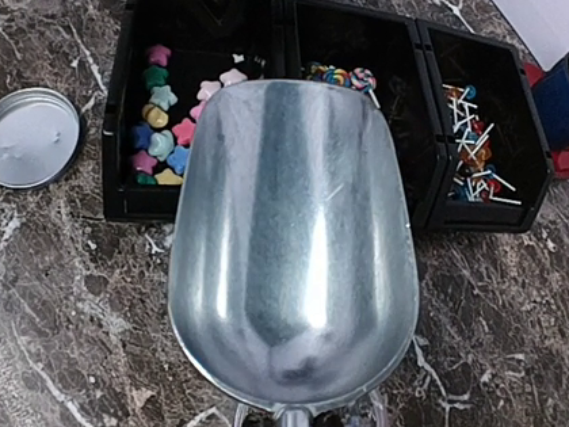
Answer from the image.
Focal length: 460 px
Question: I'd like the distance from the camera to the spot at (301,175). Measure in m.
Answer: about 0.11 metres

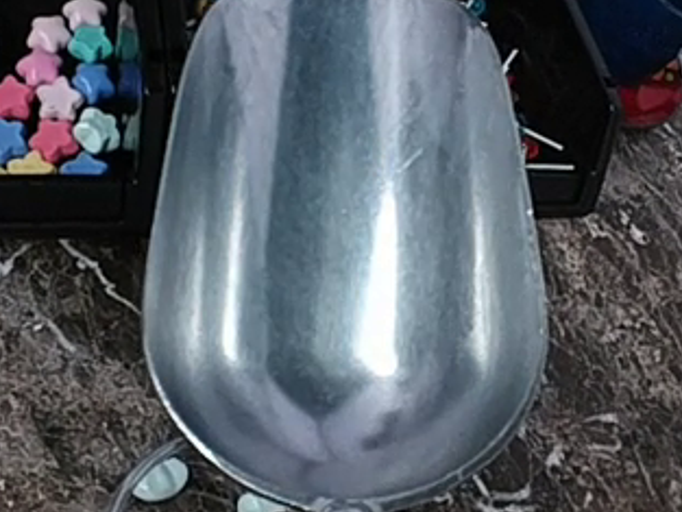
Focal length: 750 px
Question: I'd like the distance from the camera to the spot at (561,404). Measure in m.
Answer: about 0.39 metres

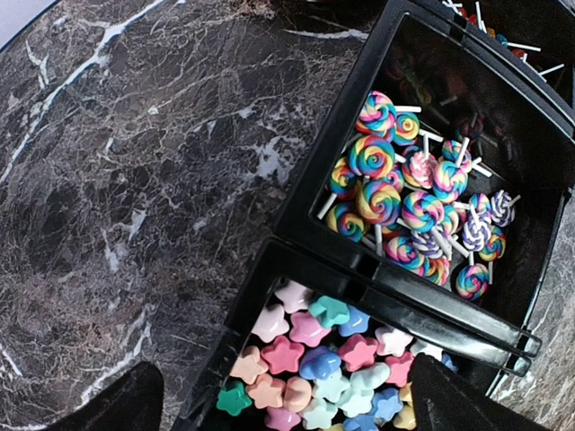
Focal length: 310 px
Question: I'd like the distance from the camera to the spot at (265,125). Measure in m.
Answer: about 0.18 metres

